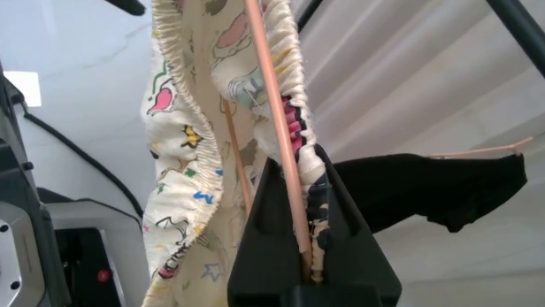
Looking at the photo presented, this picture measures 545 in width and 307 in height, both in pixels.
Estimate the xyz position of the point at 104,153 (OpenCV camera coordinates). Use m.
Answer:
(-0.671, 0.000, 1.134)

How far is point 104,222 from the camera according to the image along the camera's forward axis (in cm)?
82.1

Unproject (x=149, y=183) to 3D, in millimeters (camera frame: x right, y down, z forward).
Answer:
(-508, 123, 1172)

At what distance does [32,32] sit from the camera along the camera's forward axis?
3.902 ft

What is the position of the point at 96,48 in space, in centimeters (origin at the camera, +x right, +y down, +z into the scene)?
(-80.4, -48.2, 129.4)

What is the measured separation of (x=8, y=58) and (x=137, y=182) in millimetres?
696

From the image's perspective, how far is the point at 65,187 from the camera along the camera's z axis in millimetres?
1025

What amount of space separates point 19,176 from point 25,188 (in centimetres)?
1.7

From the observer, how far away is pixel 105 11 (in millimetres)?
1387

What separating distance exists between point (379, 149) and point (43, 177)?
4.372 feet

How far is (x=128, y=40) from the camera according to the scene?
1.387 metres

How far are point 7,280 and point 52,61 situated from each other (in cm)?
121.9

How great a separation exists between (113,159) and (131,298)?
0.587 metres

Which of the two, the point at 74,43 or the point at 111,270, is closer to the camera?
the point at 111,270

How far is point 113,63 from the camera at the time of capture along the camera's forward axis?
4.280ft

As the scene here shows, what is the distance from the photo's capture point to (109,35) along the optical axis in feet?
4.420

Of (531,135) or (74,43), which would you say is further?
(74,43)

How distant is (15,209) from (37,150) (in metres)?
0.910

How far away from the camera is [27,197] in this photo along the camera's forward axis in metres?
0.337

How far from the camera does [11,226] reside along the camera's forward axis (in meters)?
0.308
